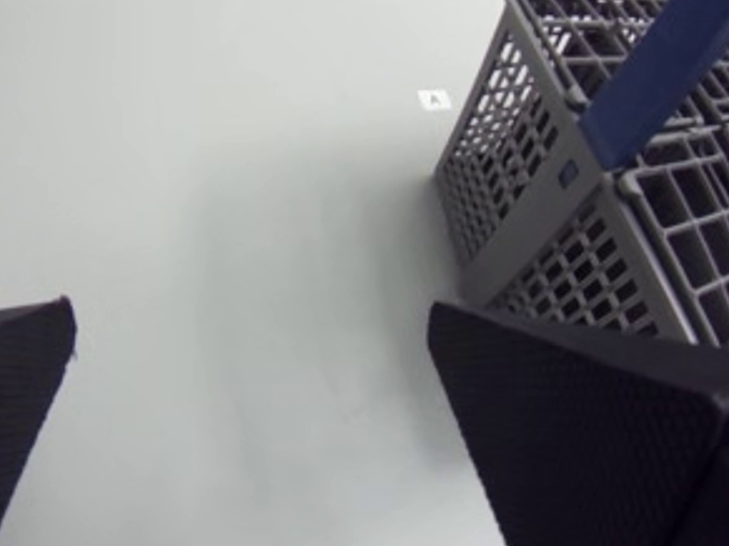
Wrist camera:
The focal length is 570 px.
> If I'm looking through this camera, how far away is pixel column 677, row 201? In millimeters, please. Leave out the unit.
159
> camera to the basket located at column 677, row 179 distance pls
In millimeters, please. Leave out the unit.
164
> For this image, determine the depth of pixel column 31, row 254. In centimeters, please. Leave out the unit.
22.6
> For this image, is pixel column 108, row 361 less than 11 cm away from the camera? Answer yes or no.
no
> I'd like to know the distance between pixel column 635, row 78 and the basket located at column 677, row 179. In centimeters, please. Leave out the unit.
4.7
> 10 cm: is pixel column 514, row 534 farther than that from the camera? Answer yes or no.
no
